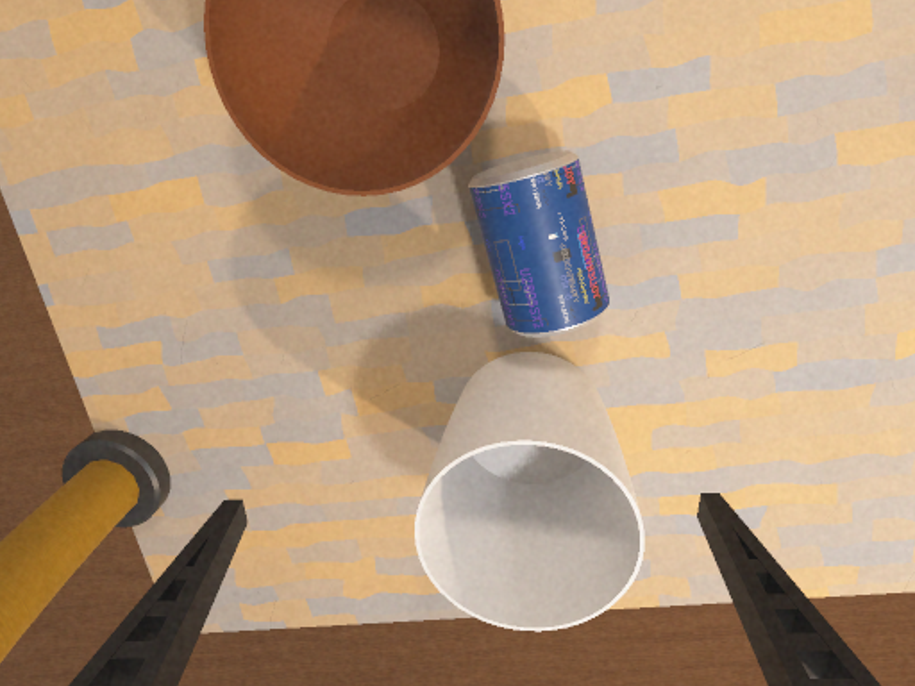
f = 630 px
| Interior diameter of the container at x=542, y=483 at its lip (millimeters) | 132 |
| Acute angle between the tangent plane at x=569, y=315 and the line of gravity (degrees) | 76 |
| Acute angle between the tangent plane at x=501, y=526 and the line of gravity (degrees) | 4 |
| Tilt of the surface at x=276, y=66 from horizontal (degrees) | 53 |
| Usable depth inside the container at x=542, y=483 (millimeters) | 139 |
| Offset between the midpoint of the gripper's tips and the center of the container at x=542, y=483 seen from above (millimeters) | 173 |
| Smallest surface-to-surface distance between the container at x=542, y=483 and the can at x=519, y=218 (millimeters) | 32 |
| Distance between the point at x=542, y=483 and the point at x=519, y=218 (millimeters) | 247 |
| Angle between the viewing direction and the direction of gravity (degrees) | 24 |
